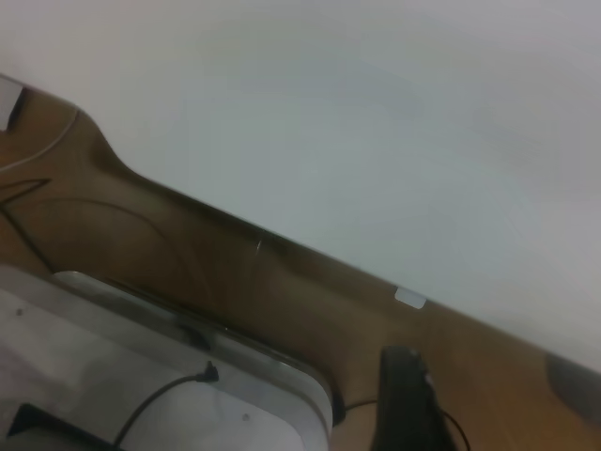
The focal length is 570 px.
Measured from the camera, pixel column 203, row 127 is 36.5 cm away.
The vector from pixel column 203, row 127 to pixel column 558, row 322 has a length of 24.9 cm.
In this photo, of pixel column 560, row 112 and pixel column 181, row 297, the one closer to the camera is pixel column 560, row 112.
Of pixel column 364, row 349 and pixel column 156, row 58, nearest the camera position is pixel column 156, row 58.
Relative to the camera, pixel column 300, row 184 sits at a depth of 36.1 cm.
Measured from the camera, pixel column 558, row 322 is 34.7 cm away.
